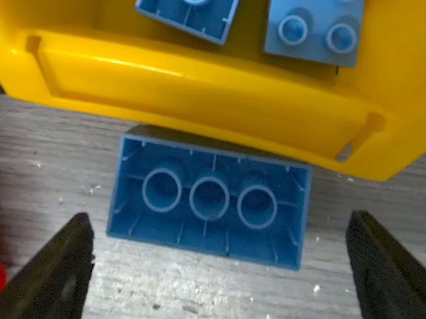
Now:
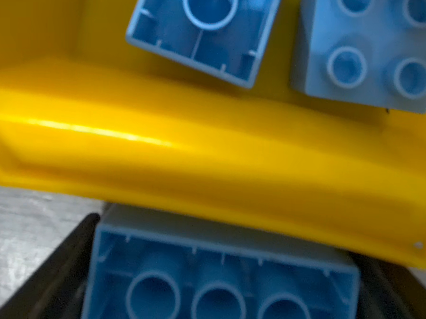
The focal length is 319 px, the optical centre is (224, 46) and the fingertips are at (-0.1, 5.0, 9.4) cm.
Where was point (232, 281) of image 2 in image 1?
[219, 176]
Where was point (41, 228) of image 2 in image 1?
[78, 154]
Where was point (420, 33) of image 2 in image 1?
[347, 6]
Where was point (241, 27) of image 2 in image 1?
[219, 3]
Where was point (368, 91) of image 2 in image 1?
[310, 49]
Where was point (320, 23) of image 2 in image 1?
[275, 0]
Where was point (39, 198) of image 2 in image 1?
[77, 131]
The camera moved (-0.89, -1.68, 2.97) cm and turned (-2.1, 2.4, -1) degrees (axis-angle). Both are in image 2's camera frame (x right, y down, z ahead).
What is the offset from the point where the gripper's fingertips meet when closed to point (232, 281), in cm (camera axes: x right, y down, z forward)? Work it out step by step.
Same point in image 1: (219, 176)
Lens distortion: small
With the camera's turn undone = (219, 176) rotated by (2.1, -2.4, 1) degrees = (204, 163)
Disparity in y = 163 − 281 = -118 px
Pixels from centre = 163 − 46 = 117 px
Depth = (focal length × move down − pixels from centre × move ahead) / disparity = (319 × (-1.68) − 117 × 2.97) / (-118) = (-535.92 − 347.49) / (-118) = -883.41 / (-118) = 7.5 cm
Right of the camera ≈ 0.2 cm
Down from the camera ≈ 5.2 cm
Offset = (right, down, depth) − fingertips = (0.2, 5.2, 7.5) − (-0.1, 5.0, 9.4) = (0.3, 0.2, -1.9) cm
If I closed now, would that point be between the fingertips? yes
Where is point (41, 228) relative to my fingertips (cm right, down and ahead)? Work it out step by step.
Same point in image 1: (78, 154)
Lens distortion: small
With the camera's turn undone = (78, 154) rotated by (2.1, -2.4, 1) degrees = (62, 140)
Disparity in y = 140 − 228 = -88 px
Pixels from centre = 140 − 46 = 94 px
Depth = (focal length × move down − pixels from centre × move ahead) / disparity = (319 × (-1.68) − 94 × 2.97) / (-88) = (-535.92 − 279.18) / (-88) = -815.1 / (-88) = 9.3 cm
Right of the camera ≈ -5.3 cm
Down from the camera ≈ 5.0 cm
Offset = (right, down, depth) − fingertips = (-5.3, 5.0, 9.3) − (-0.1, 5.0, 9.4) = (-5.2, 0.0, -0.1) cm
If I closed now, would that point be between the fingertips? no
